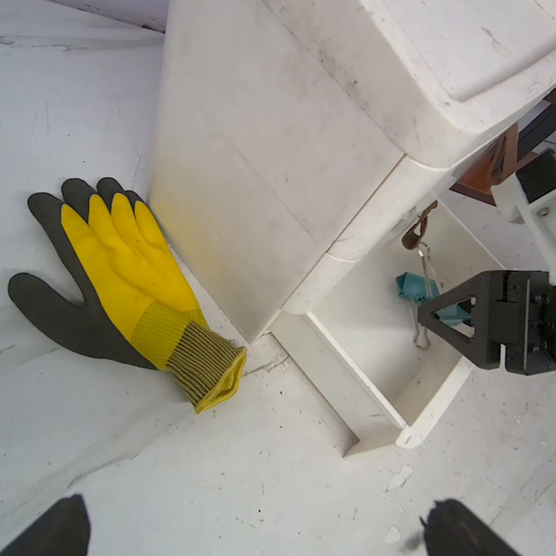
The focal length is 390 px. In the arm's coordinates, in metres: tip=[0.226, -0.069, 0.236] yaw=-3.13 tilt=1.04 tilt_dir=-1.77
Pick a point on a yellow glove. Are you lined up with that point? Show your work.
Yellow glove: at (148, 300)
Spot straight below the gripper: (161, 536)
Offset right in the image ≈ -0.035 m
Offset up in the image ≈ 0.158 m
Image right, in the arm's axes = (cos(yaw), sin(yaw)) = (cos(-3.13), sin(-3.13)) = (-1.000, -0.012)
Image up, in the arm's axes = (-sin(yaw), cos(yaw)) = (0.012, -1.000)
Move = offset right * image right + offset up * image up = -0.035 * (-1.000, -0.012) + 0.158 * (0.012, -1.000) = (0.037, -0.158) m
Target = tip + move = (0.226, -0.069) + (0.037, -0.158) = (0.263, -0.227) m
Distance to move = sqrt(0.037^2 + (-0.158)^2) = 0.162 m
Lined up (within 0.02 m)? 0.162 >= 0.02, so no
